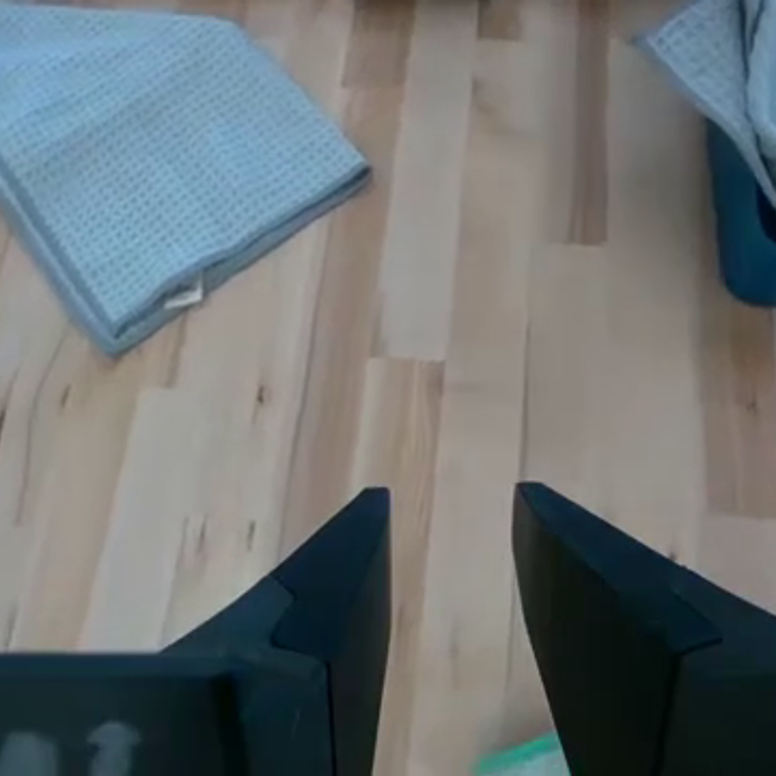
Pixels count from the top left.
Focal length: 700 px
> How far forward must the end effector still travel before its fingertips come level with the light grey towel located at (154, 154) in inches?
15.3 inches
> How big is the sideways gap from the hand to the light grey towel located at (154, 154), and which way in inches?
left: 6.4 inches
